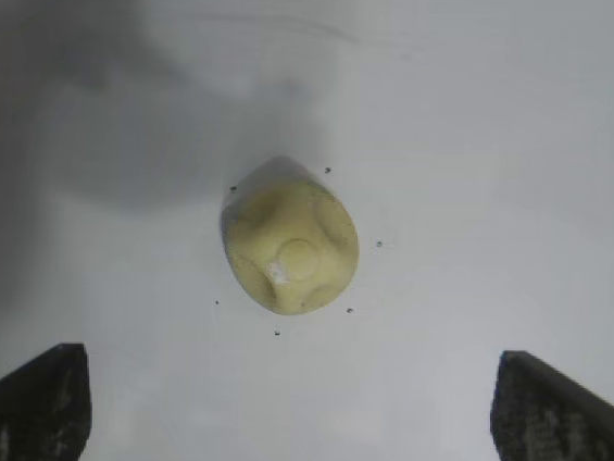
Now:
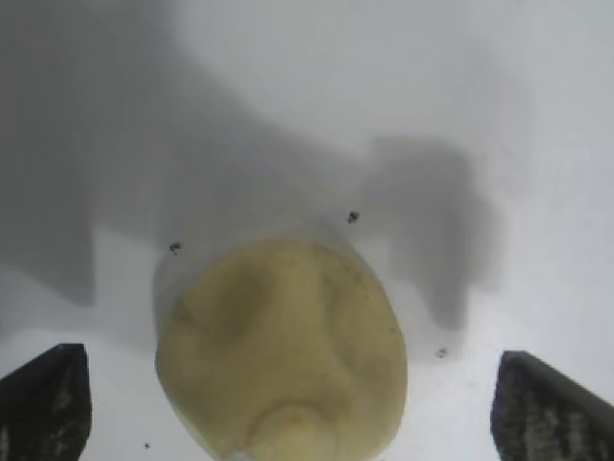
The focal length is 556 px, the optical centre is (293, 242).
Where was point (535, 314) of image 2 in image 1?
[427, 219]
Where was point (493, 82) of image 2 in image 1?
[397, 97]
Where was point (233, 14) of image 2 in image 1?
[264, 67]
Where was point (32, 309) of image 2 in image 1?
[156, 223]
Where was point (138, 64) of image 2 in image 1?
[216, 92]
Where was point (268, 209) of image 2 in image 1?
[283, 165]
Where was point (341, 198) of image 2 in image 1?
[321, 158]
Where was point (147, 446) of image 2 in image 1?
[217, 301]
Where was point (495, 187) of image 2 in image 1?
[401, 151]
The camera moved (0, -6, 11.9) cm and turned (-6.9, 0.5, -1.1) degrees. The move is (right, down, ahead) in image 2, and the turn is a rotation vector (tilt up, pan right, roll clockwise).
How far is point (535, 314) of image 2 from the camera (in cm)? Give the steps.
Same point in image 1: (427, 219)
Lens distortion: small
Corrected for the turn = (427, 219) rotated by (6.9, -0.5, 1.1) degrees = (425, 154)
Parallax in y = 154 − 314 = -160 px
Pixels from centre = 154 − 242 = -88 px
Depth = (focal length × move down − pixels from centre × move ahead) ÷ parallax = (556 × (-6) − (-88) × 11.9) ÷ (-160) = (-3336 − (-1047.2)) ÷ (-160) = -2288.8 ÷ (-160) = 14.3 cm
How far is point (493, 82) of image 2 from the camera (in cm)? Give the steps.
Same point in image 1: (397, 97)
Lens distortion: small
Corrected for the turn = (397, 97) rotated by (6.9, -0.5, 1.1) degrees = (400, 25)
Parallax in x = 400 − 493 = -93 px
Pixels from centre = 400 − 293 = 107 px
Depth = (focal length × move right − pixels from centre × move ahead) ÷ parallax = (556 × 0 − 107 × 11.9) ÷ (-93) = (0 − 1273.3) ÷ (-93) = -1273.3 ÷ (-93) = 13.7 cm
